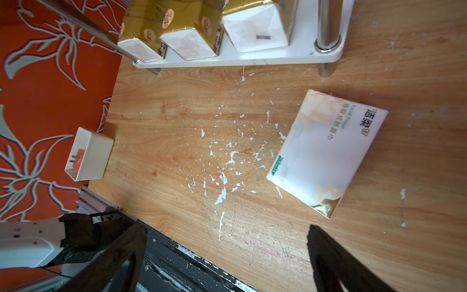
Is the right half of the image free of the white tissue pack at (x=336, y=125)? No
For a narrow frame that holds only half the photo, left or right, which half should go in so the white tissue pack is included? Right
